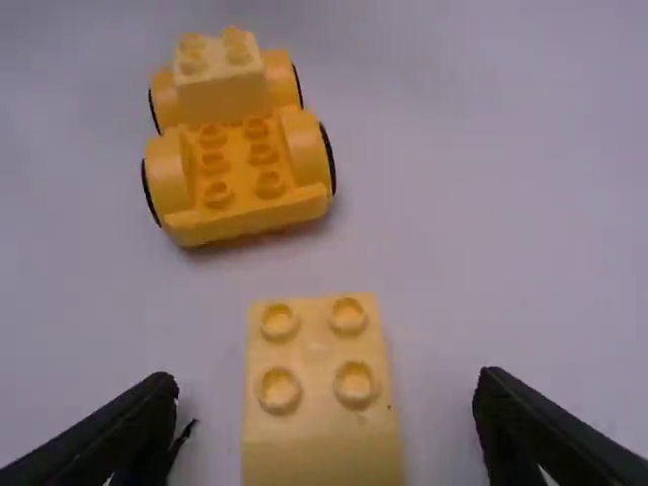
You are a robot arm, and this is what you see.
Is the yellow block at x=320, y=427 within a radius of 1 inch around the gripper fingertips? Write 1 for yes and 0 for no.
1

